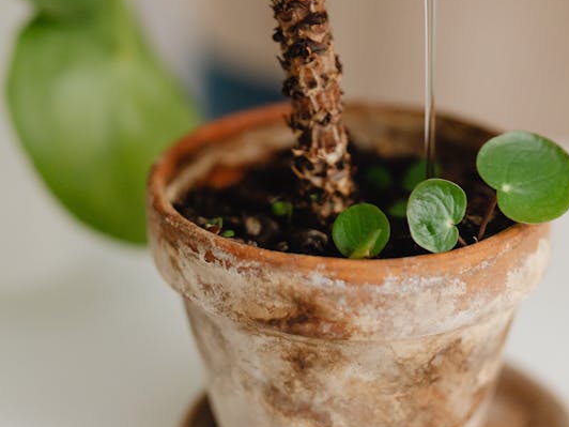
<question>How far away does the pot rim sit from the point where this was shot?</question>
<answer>about 48.5 cm</answer>
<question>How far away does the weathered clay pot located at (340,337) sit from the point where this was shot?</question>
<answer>about 48.6 cm</answer>
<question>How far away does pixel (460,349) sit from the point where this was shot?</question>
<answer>about 50.9 cm</answer>
